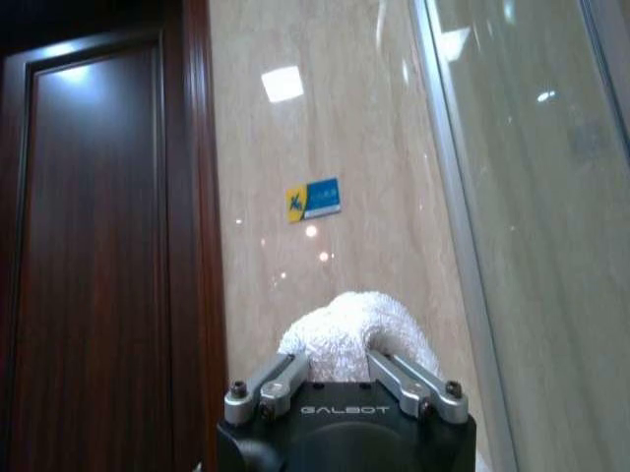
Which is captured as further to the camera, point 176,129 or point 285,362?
point 176,129

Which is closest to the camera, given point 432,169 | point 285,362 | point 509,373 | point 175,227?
point 285,362

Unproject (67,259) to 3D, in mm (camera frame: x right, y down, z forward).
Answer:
(-683, 38, 868)

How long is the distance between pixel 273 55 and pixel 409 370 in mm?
768

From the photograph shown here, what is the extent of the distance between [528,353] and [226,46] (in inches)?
33.40

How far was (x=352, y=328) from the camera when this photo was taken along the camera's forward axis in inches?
6.96

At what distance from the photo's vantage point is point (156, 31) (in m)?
0.945

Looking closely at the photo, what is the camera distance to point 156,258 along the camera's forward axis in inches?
33.01

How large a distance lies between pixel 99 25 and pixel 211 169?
0.609 m

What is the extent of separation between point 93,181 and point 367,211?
0.776 m

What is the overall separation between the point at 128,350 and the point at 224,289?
319mm

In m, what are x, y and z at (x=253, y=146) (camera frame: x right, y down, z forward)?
(-0.153, -0.168, 0.759)

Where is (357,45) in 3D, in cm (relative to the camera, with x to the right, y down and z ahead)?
(9.6, -35.5, 77.7)

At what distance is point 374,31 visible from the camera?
77.8 centimetres

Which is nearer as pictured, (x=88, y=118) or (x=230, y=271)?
(x=230, y=271)

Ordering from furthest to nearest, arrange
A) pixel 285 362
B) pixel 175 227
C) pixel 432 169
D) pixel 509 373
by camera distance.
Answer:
pixel 175 227
pixel 432 169
pixel 509 373
pixel 285 362

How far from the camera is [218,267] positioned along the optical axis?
27.51 inches

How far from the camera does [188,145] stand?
2.572ft

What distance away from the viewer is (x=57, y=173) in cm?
91.9

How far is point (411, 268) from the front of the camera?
667mm

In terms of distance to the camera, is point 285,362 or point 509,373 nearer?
point 285,362

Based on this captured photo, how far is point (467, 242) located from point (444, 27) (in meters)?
0.374

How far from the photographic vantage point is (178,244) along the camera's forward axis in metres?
0.836
